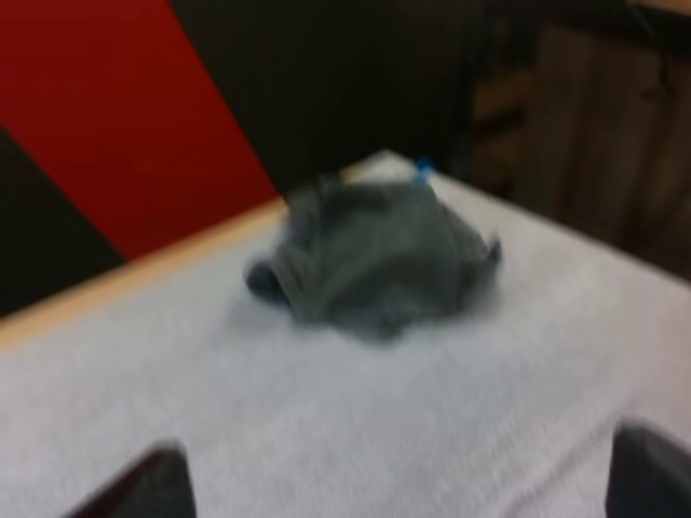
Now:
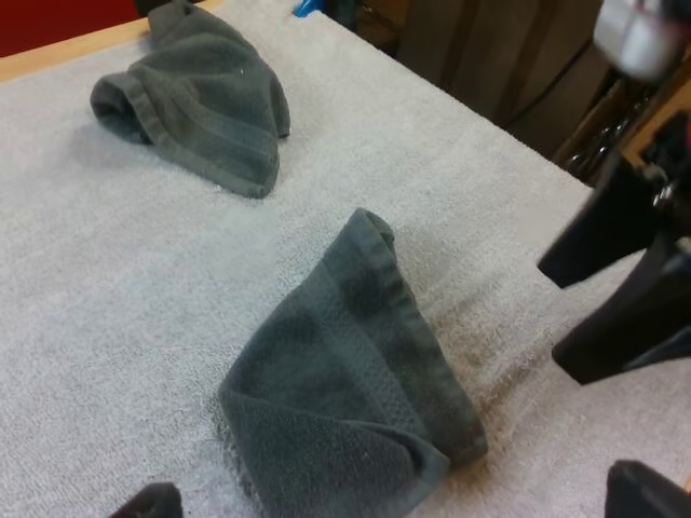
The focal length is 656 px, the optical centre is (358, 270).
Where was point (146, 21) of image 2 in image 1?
[287, 208]
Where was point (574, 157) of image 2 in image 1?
out of view
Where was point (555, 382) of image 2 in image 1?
out of view
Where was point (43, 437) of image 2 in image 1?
out of view
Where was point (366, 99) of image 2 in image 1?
hidden
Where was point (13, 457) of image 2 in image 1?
out of view
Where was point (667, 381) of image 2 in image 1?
out of view
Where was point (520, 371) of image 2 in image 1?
out of view
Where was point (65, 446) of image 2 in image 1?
out of view
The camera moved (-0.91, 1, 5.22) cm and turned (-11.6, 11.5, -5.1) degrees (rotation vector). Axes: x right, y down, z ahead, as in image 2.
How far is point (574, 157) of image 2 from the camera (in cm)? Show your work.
Match in image 1: out of view, so can't triangulate
Depth ≈ 164.0 cm
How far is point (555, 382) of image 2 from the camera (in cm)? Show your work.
Match in image 1: out of view, so can't triangulate
Depth ≈ 50.3 cm
